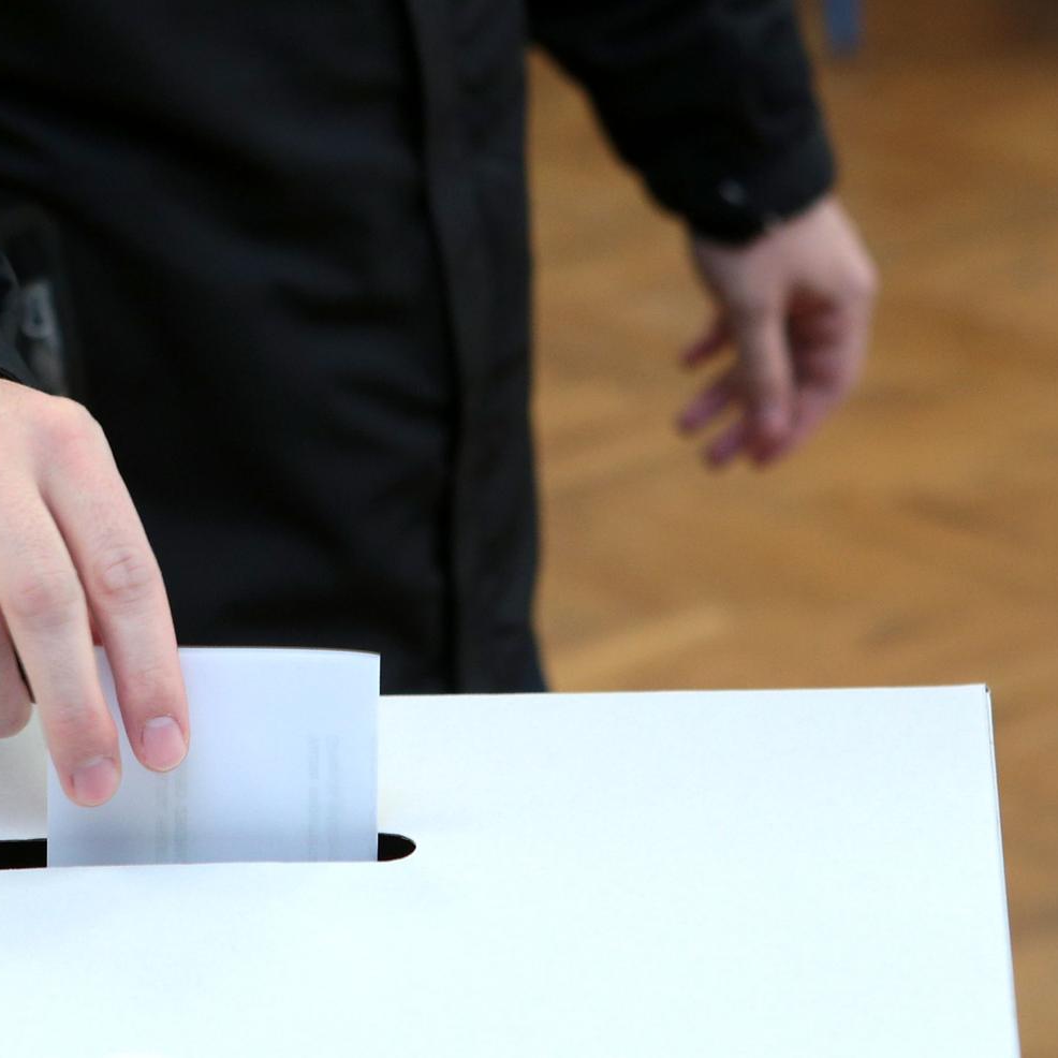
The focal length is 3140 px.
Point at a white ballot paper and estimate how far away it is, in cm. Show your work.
Position in the image: (245, 768)
Endpoints: (48, 848), (375, 714)
Apparent size = sqrt((375 - 48)^2 + (848 - 714)^2) = 353 px
Real size: about 11.8 cm
Depth = focal length * real size / apparent size = 3140 * 11.8 / 353 = 105.0 cm
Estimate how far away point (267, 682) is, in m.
1.041
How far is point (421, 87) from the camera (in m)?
1.484
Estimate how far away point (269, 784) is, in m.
1.055
